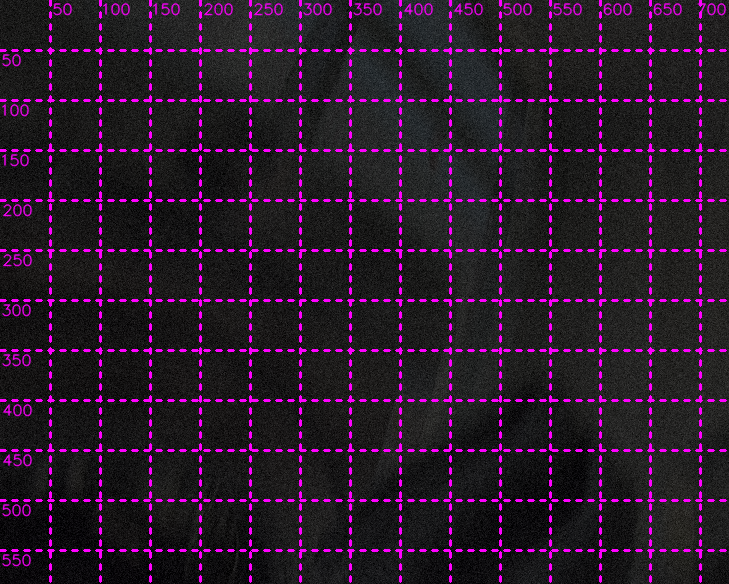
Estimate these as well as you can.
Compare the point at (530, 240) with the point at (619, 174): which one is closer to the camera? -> point at (530, 240)
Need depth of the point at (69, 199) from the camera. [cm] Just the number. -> 16
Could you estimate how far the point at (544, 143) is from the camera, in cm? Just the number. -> 220
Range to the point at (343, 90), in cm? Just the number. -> 132
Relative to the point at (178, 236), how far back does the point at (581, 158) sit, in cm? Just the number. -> 243
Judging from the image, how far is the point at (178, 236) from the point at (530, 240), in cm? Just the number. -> 209
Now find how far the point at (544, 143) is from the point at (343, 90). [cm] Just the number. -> 148
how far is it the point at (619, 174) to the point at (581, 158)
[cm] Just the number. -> 31
